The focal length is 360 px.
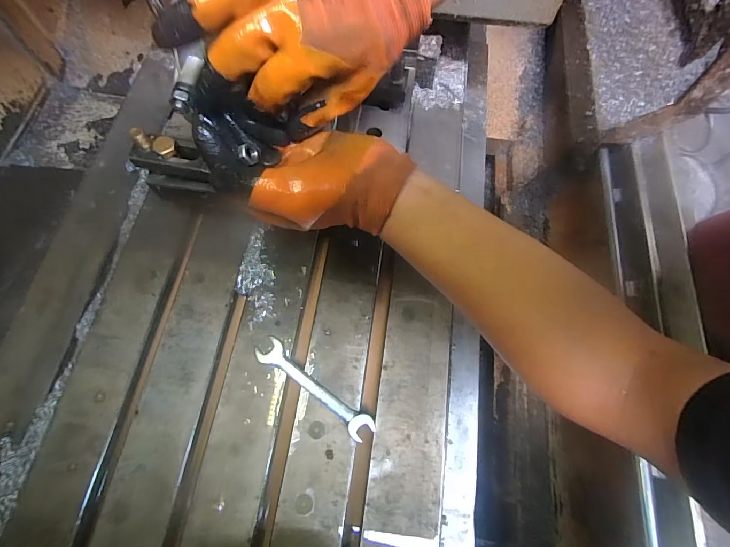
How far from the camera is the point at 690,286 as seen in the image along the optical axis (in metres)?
0.617

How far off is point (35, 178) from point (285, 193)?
1.280 metres

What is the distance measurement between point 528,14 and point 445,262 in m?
0.499

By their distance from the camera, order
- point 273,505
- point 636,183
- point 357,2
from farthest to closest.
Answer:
point 636,183, point 273,505, point 357,2

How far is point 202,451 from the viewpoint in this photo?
17.12 inches

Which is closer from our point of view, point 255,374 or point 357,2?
point 357,2

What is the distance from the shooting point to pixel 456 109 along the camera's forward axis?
0.640 metres

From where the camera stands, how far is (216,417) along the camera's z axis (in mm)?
454

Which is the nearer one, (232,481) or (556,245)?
(232,481)

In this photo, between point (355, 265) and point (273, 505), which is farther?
point (355, 265)

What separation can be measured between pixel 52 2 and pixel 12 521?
1703 mm

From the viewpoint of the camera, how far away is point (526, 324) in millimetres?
273

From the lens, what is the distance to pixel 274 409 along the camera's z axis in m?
0.457

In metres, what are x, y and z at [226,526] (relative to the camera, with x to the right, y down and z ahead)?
(-0.157, 0.287, 0.411)

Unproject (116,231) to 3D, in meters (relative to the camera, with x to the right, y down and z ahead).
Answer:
(-0.384, -0.065, 0.562)

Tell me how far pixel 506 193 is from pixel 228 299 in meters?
0.994

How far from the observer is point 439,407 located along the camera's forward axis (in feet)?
1.524

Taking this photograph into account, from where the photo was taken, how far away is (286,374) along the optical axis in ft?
1.554

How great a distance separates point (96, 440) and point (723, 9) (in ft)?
3.723

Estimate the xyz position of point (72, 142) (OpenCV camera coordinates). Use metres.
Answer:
(-1.023, -0.457, 1.273)

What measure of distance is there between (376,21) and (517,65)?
131.9cm

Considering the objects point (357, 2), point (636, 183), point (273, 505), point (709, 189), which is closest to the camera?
point (357, 2)

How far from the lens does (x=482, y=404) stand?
102.0 centimetres
